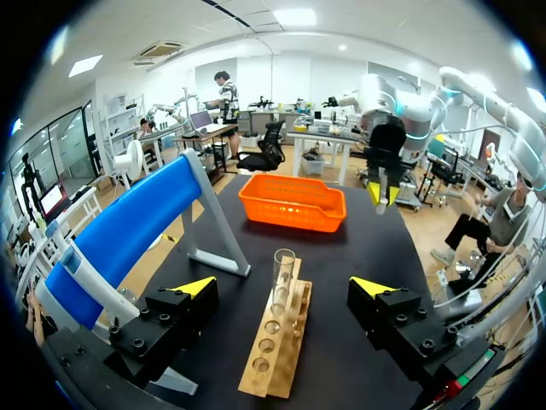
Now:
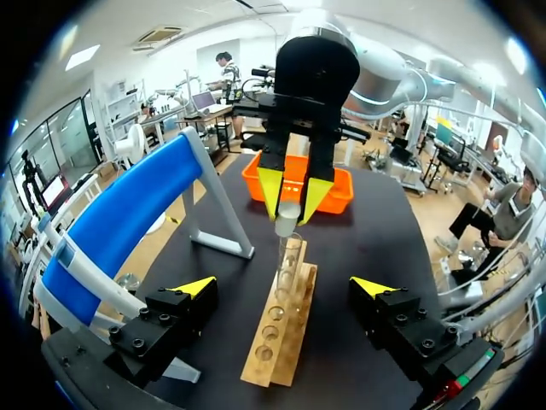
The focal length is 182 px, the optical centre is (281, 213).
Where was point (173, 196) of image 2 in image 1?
[174, 215]
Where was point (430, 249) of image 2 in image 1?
[426, 263]
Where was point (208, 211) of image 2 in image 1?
[206, 230]
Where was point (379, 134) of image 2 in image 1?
hidden
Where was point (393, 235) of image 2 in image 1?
[387, 250]
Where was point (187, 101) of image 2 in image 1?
[185, 119]
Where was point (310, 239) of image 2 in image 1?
[304, 257]
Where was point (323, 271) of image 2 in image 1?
[318, 287]
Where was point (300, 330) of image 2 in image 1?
[296, 345]
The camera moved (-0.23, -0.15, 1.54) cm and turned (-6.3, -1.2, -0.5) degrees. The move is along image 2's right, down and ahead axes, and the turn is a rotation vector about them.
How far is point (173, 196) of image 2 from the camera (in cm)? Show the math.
Same point in image 1: (174, 215)
Lens distortion: too large to triangulate
Depth ≈ 20.0 cm
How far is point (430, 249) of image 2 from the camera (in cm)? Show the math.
Same point in image 1: (426, 263)
Lens distortion: too large to triangulate
Depth ≈ 126.3 cm
